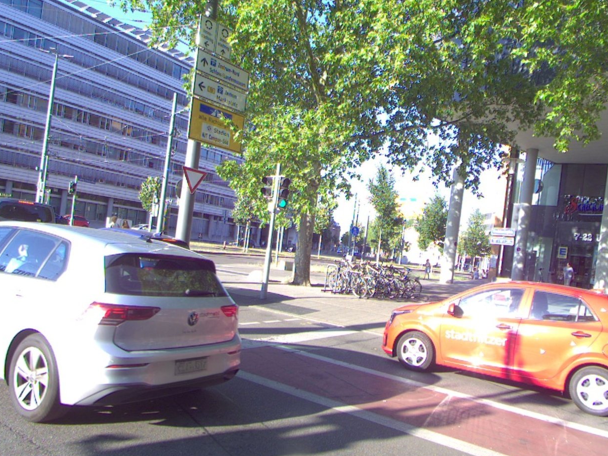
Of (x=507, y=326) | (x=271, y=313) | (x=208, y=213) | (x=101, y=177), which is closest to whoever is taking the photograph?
(x=507, y=326)

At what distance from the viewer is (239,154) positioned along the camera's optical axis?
16.2m

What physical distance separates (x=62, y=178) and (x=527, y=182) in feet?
171

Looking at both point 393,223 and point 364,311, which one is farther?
point 393,223

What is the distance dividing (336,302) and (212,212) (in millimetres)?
68500

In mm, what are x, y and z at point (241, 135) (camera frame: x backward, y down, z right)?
(-16182, -2862, -1985)

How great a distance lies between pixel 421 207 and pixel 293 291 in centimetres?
3512

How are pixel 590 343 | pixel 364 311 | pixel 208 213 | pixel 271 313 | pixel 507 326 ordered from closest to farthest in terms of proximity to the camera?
1. pixel 590 343
2. pixel 507 326
3. pixel 271 313
4. pixel 364 311
5. pixel 208 213

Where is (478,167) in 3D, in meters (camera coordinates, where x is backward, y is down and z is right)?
(-19.67, -2.38, 7.11)

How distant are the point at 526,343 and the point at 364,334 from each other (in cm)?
416

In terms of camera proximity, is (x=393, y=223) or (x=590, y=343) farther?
(x=393, y=223)

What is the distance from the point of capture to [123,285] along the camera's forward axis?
3.66 m

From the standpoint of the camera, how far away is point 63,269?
13.3 ft

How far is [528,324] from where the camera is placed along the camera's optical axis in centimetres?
619

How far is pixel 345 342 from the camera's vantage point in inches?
346

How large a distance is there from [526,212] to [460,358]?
30.8 metres

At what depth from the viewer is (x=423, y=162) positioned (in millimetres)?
17643

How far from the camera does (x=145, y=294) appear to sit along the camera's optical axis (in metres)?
3.63

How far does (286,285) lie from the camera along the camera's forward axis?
17.7 metres

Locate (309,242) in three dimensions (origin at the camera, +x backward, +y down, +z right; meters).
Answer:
(-17.89, 0.53, 0.23)

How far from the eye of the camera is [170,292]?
12.4 feet

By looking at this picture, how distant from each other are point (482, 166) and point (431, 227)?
892 inches

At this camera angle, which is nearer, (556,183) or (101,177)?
(556,183)
